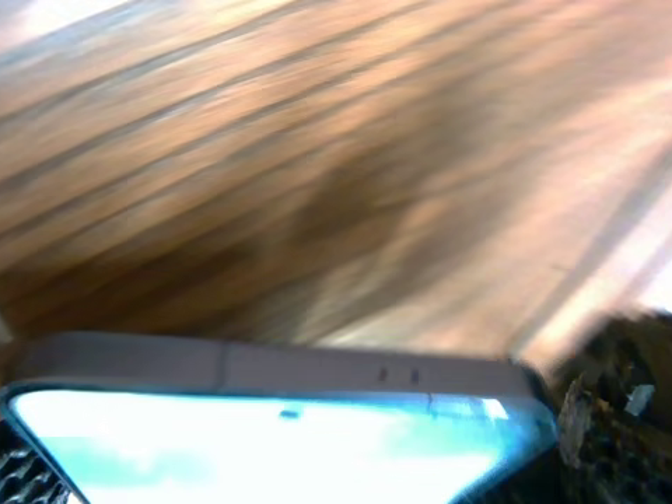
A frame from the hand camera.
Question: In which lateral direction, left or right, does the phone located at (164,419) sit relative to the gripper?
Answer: left

